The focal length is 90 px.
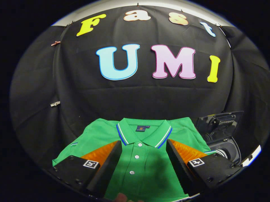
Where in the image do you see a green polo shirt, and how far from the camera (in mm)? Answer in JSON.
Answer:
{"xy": [141, 162], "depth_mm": 126}

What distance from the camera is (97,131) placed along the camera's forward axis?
22.8 centimetres

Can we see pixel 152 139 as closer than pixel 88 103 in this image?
Yes

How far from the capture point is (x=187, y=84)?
0.66 m

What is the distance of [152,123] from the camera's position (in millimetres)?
234

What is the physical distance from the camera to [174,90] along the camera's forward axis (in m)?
0.69

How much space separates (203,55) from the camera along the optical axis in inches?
20.62

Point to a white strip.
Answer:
[257,152]

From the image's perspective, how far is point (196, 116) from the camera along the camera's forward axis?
2.527 ft

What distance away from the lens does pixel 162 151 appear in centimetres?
14.5

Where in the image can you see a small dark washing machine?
[226, 148]

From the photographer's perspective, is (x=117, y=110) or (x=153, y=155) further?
(x=117, y=110)

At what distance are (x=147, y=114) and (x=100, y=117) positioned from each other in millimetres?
462

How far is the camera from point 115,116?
81.6cm

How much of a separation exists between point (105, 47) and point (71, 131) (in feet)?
3.50

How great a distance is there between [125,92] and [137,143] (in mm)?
580

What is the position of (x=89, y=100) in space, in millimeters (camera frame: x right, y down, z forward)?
(-418, -6, 762)

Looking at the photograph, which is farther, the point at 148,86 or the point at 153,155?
the point at 148,86

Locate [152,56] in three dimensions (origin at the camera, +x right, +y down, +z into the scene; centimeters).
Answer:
(11.9, -38.6, 59.5)

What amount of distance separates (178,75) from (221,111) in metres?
0.79
